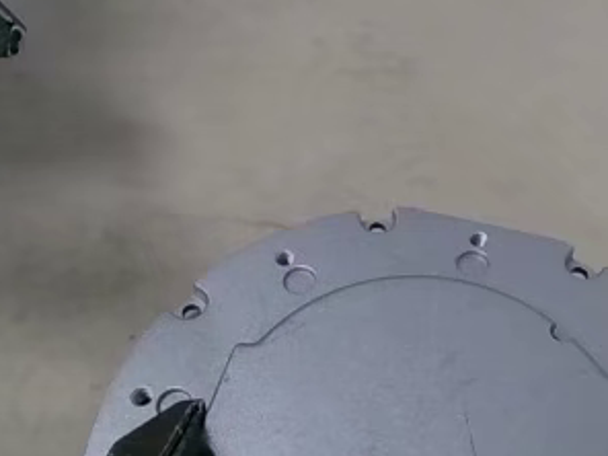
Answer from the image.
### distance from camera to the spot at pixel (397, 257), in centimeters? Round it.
Close to 11 cm.

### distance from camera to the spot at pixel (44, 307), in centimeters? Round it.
15 cm, roughly.

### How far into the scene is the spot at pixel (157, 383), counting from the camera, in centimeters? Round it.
Close to 10 cm.

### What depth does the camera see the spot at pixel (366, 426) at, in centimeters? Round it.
9 cm, roughly.

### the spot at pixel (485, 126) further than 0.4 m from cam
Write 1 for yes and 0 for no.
0

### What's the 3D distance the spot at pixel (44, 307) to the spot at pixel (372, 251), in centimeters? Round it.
roughly 7 cm

